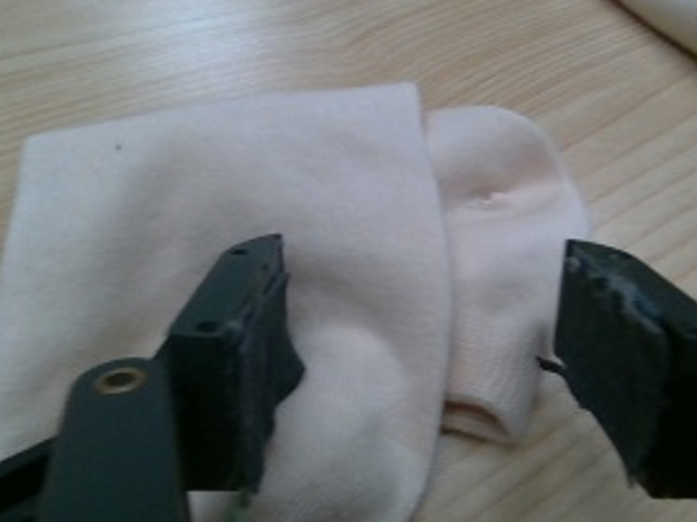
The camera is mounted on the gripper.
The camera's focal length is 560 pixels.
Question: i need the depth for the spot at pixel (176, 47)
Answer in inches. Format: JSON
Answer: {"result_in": 6.1}

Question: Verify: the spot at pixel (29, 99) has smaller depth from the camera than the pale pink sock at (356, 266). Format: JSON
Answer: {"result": false}

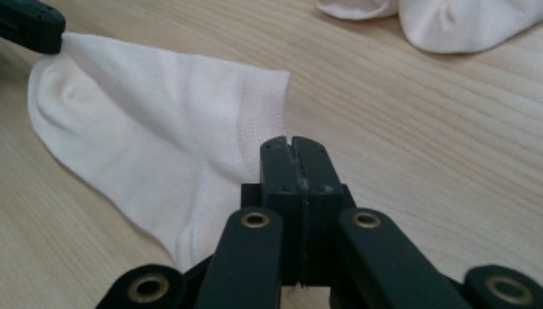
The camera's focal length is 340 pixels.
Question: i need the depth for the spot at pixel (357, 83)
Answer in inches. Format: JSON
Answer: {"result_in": 7.1}

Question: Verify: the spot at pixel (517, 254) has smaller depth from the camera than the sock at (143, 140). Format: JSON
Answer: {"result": true}

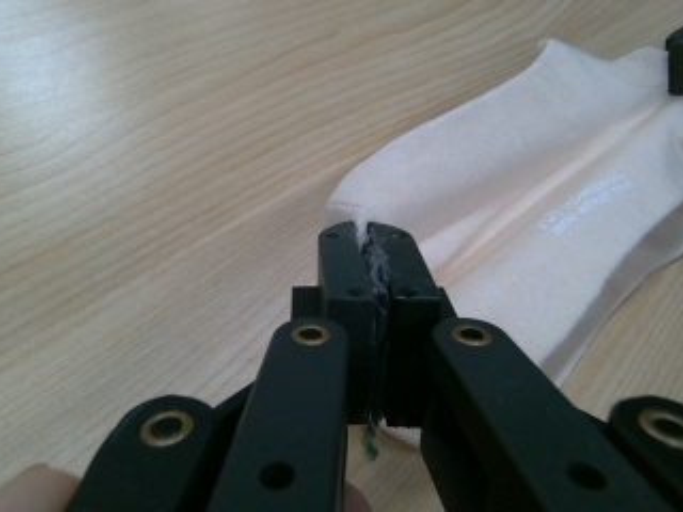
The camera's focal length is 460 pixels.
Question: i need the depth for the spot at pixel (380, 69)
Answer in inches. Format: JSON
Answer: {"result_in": 9.6}

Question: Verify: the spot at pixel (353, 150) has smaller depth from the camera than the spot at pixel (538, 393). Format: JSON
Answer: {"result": false}

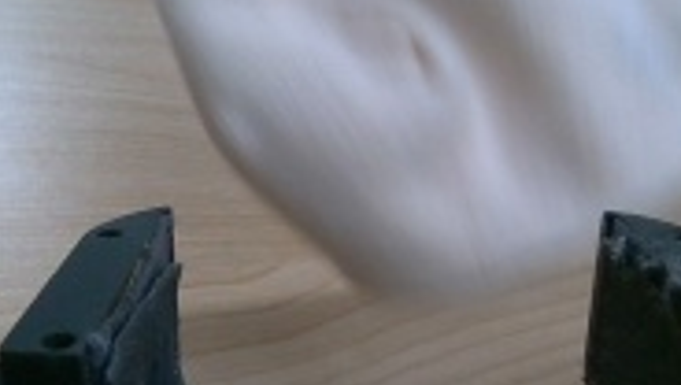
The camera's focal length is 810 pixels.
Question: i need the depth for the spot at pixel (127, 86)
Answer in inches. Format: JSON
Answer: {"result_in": 9.2}

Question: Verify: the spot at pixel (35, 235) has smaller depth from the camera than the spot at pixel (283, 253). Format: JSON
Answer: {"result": true}

